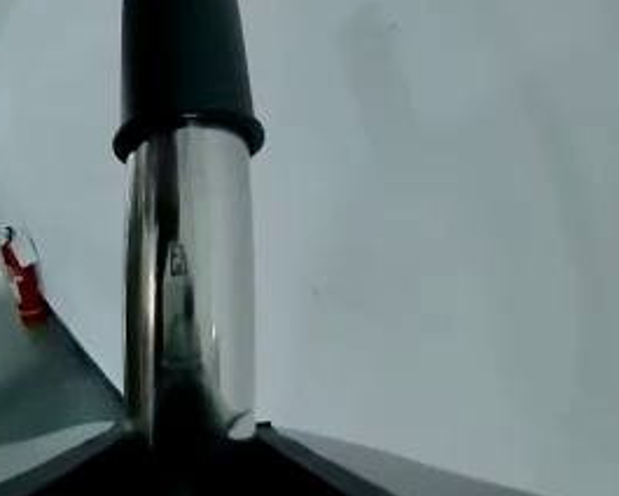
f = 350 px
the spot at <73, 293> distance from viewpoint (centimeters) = 96.9
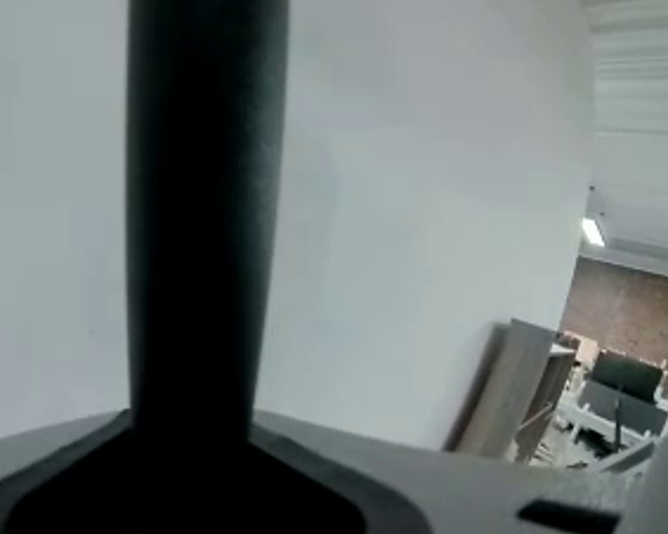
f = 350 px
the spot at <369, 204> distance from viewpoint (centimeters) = 60.8
